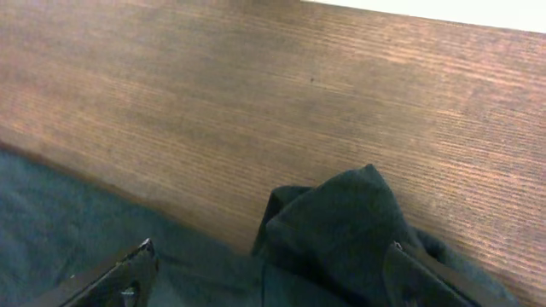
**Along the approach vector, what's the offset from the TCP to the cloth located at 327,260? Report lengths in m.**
0.015 meters

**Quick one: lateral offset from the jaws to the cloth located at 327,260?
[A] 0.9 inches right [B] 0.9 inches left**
A

